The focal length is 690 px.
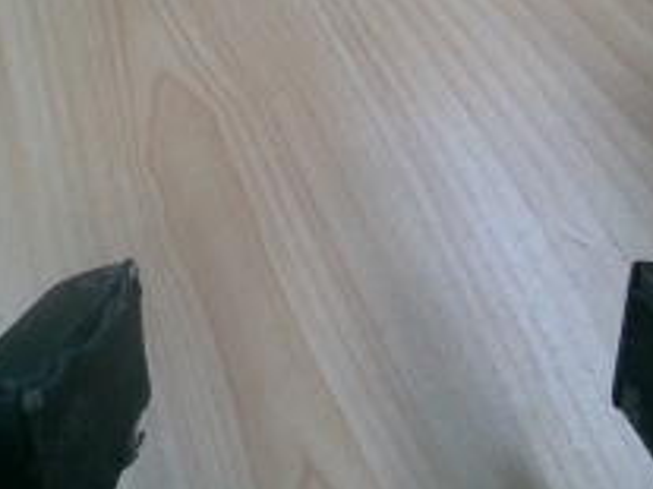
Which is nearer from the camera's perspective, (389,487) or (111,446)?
(111,446)

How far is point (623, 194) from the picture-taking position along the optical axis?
16.9 cm

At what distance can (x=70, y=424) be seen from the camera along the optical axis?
7.3cm

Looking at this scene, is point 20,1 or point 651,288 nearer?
point 651,288

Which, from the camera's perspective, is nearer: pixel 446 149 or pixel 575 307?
pixel 575 307

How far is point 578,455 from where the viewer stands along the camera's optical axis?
0.14m

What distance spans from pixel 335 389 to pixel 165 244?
2.43 inches

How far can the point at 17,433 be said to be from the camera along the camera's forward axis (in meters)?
0.07

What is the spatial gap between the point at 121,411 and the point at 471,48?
0.15 meters

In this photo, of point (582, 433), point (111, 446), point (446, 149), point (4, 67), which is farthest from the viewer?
point (4, 67)

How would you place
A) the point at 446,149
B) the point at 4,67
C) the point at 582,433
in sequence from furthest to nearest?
the point at 4,67 → the point at 446,149 → the point at 582,433

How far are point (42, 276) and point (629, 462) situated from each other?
151 mm

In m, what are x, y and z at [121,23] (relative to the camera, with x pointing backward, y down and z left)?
(-0.226, -0.072, 0.067)

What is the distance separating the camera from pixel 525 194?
0.569ft

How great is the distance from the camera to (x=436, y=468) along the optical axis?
0.479 feet

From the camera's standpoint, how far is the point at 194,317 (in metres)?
0.17

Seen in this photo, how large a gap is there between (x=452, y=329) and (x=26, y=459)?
0.11 metres

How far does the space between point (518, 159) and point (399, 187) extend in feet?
0.10

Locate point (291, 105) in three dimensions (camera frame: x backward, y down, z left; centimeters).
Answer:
(-19.9, -4.0, 1.0)

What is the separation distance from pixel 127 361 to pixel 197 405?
0.07m

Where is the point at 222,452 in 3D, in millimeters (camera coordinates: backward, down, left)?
(-155, 48, 24)

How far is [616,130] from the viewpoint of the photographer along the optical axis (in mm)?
178

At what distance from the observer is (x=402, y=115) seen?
19.1 cm
